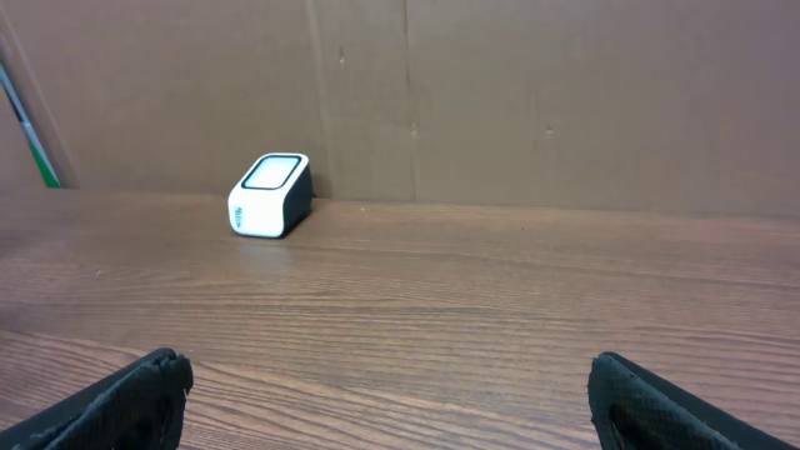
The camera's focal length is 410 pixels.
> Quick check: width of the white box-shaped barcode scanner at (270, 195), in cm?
Edge to edge, the white box-shaped barcode scanner at (270, 195) spans 12 centimetres.
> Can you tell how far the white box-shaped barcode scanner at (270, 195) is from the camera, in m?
Relative to the camera, the white box-shaped barcode scanner at (270, 195) sits at a depth of 0.56 metres.
